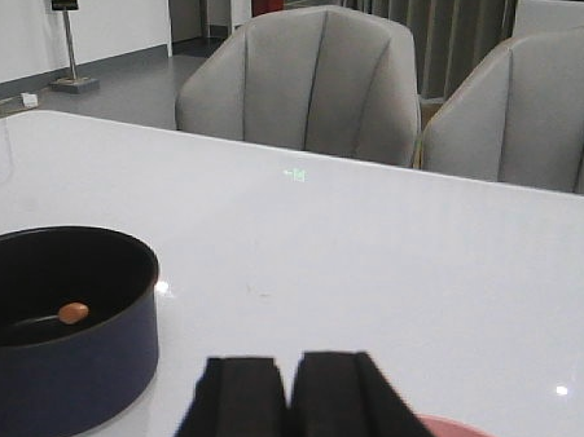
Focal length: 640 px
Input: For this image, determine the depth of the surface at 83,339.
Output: 0.389m.
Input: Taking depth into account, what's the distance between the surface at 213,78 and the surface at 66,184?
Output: 0.494m.
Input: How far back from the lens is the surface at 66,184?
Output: 0.844m.
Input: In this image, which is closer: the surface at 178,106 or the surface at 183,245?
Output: The surface at 183,245.
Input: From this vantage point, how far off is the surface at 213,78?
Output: 1.256m.
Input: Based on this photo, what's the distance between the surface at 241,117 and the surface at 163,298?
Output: 0.762m.
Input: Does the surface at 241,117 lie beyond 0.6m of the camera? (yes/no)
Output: Yes.
